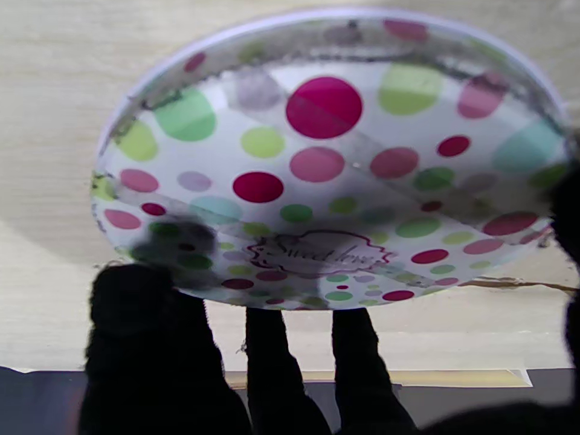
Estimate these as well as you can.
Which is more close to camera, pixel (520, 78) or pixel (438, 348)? pixel (520, 78)
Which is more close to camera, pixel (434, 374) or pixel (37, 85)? pixel (37, 85)
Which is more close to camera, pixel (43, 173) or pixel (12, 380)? pixel (43, 173)
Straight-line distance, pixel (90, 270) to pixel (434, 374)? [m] 0.437 m
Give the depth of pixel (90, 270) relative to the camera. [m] 0.153 m
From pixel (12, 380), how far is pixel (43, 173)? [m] 0.536 m
